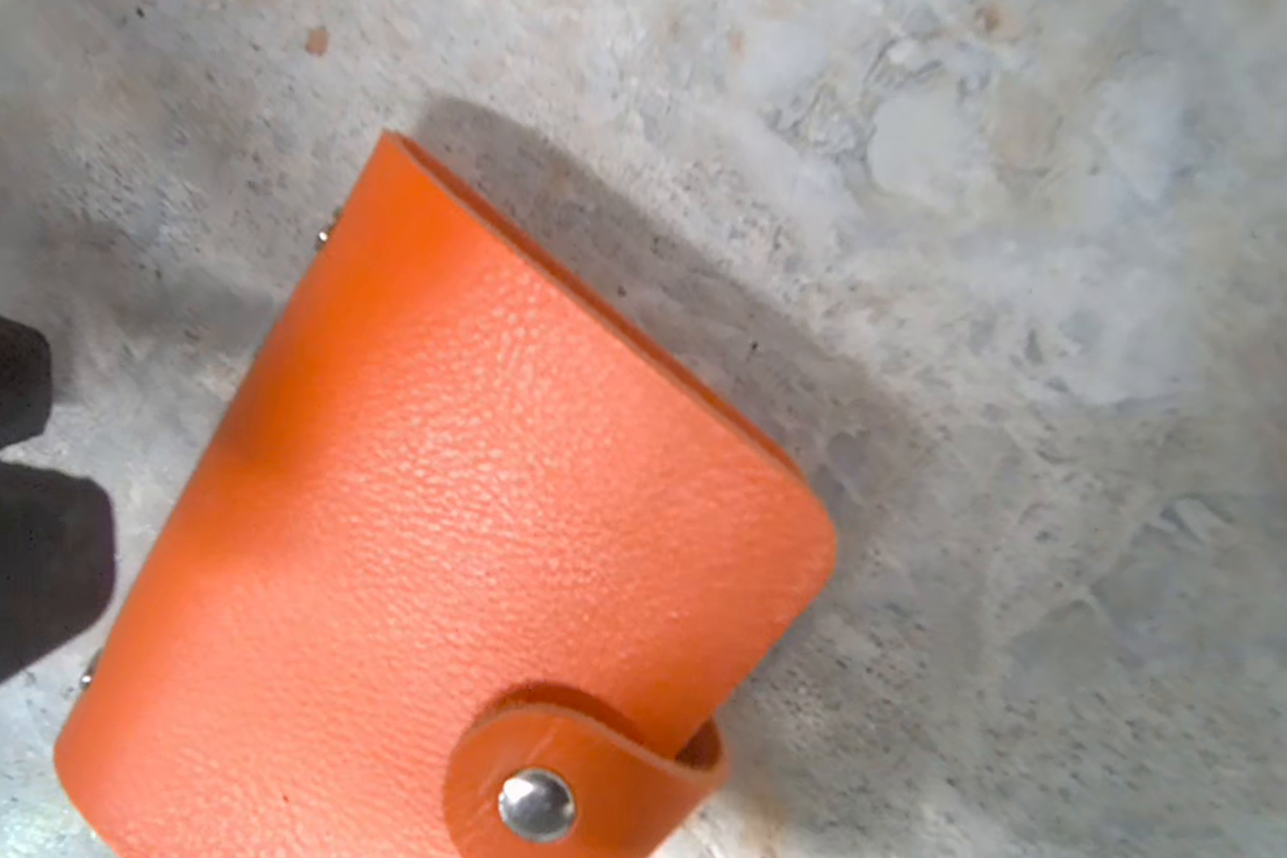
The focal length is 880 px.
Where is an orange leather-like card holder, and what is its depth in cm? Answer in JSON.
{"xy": [483, 557], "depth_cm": 10.8}
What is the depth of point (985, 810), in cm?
11.3
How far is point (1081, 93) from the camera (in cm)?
9.8
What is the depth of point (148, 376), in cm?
13.8
